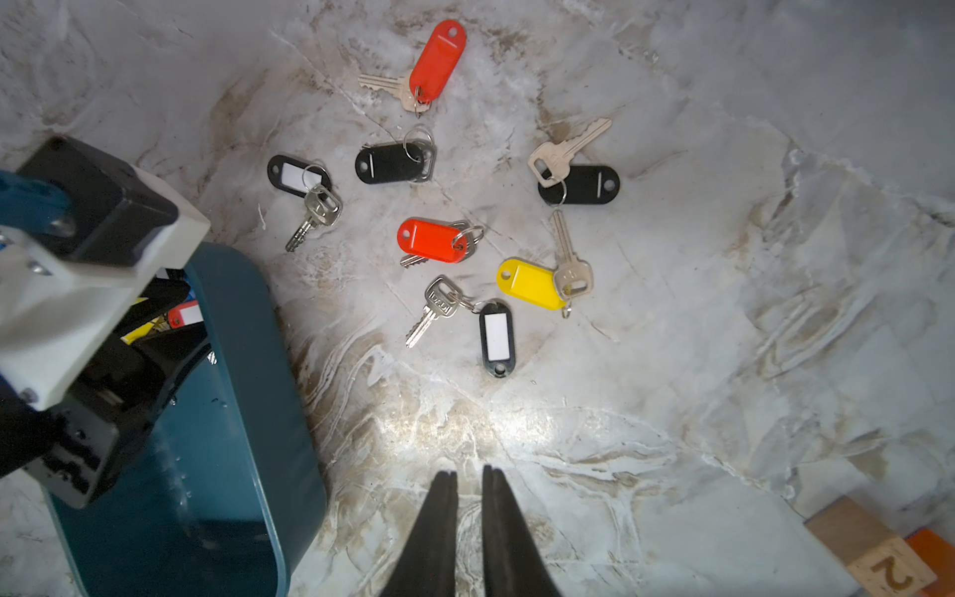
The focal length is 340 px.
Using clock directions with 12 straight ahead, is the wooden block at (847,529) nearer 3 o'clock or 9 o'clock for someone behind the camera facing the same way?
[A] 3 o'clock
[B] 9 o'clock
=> A
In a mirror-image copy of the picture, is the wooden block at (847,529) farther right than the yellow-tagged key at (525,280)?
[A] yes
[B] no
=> B
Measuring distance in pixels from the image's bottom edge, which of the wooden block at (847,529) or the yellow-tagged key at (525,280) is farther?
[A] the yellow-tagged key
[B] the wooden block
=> A
